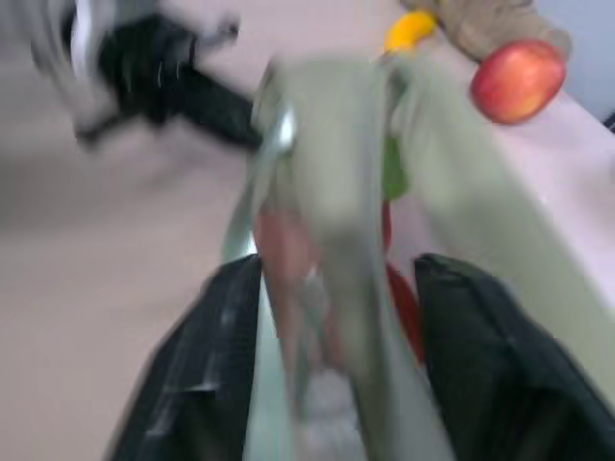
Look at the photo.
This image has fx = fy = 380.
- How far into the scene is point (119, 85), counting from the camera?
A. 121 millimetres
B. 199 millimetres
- B
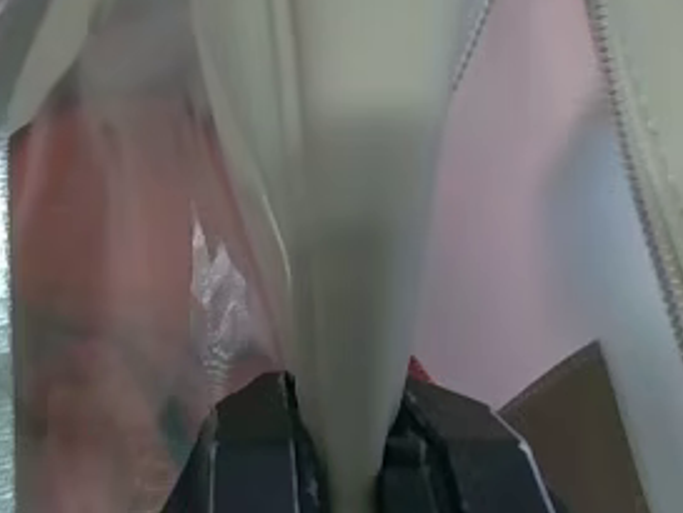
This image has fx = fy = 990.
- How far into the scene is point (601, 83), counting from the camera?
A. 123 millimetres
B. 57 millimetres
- A
